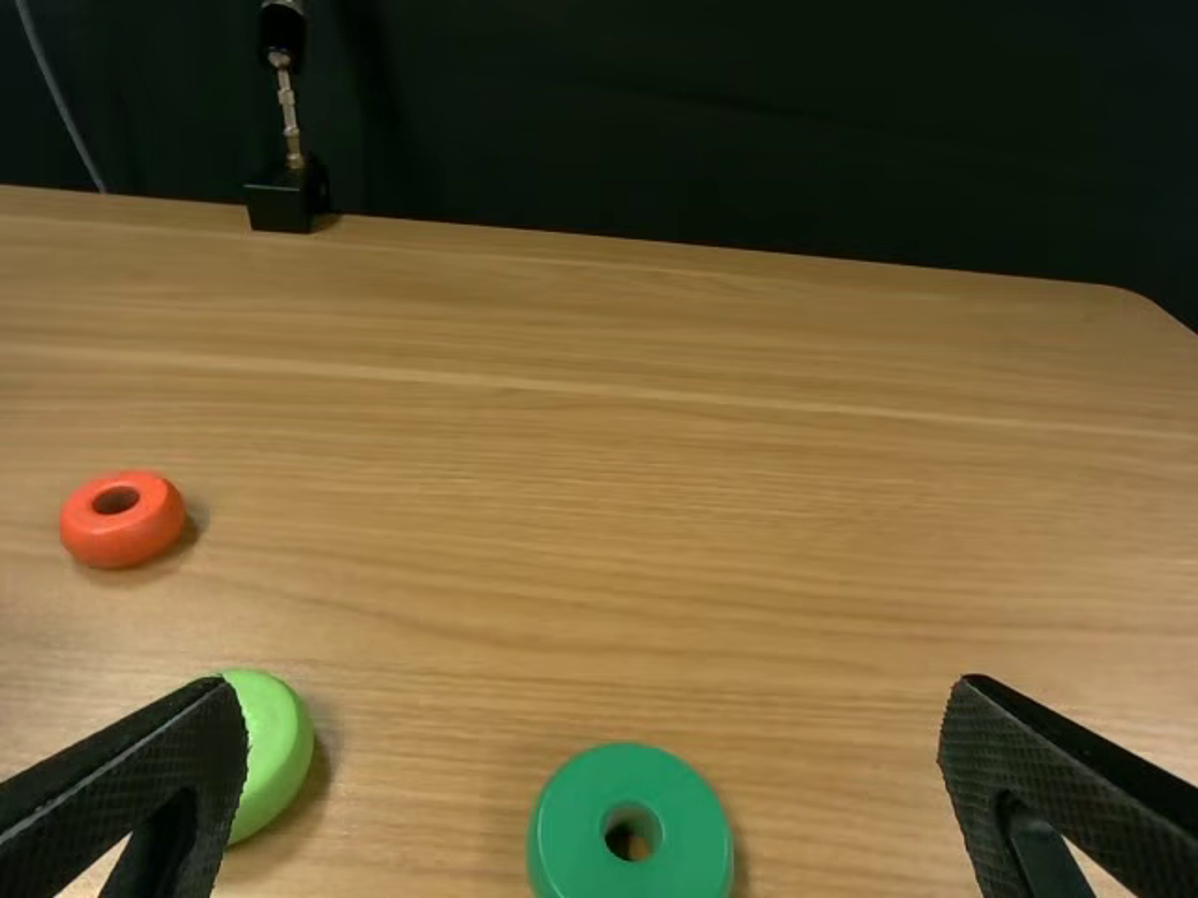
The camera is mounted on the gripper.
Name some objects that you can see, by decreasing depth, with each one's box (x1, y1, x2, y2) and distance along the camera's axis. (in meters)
1. black metal stand: [245, 0, 329, 234]; 0.540 m
2. red ring: [60, 471, 185, 569]; 0.278 m
3. light green ring: [221, 670, 314, 846]; 0.216 m
4. dark green ring: [526, 743, 734, 898]; 0.193 m

